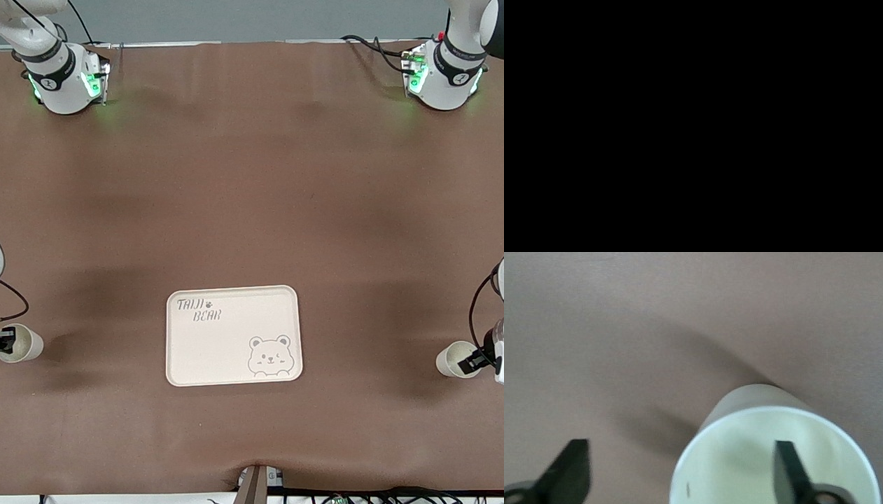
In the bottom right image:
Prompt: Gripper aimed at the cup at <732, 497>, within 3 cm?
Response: no

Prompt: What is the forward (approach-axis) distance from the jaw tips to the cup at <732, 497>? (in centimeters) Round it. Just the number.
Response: 4

